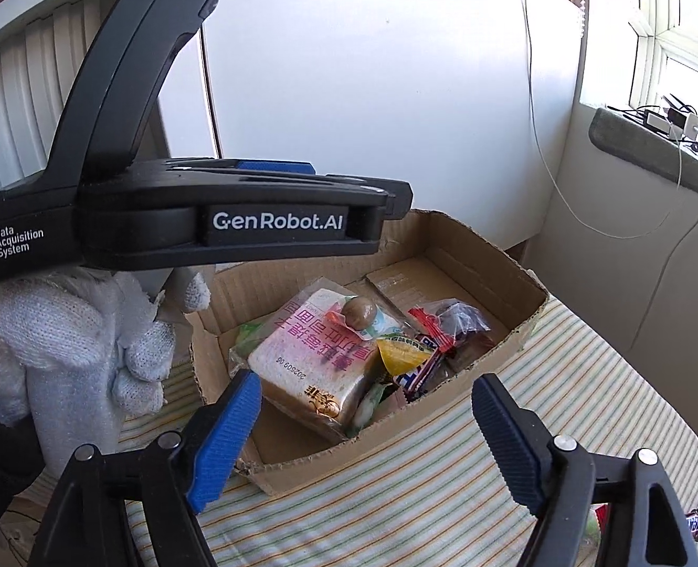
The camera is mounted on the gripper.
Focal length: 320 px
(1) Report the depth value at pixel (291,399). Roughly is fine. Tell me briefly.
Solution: Maybe 19 centimetres.
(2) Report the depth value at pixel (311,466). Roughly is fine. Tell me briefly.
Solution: Maybe 15 centimetres.
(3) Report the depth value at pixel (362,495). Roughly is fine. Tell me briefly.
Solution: Maybe 17 centimetres.
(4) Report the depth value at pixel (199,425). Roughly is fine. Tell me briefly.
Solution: Maybe 8 centimetres.
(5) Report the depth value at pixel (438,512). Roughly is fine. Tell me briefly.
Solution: Maybe 16 centimetres.
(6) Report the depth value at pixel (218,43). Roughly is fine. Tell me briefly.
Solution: Maybe 18 centimetres.
